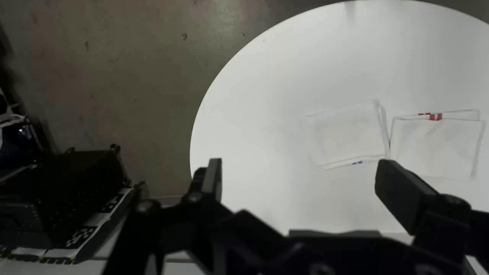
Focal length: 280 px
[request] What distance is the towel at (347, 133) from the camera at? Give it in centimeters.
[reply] 71.8
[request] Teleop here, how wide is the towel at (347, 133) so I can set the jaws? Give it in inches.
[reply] 7.5
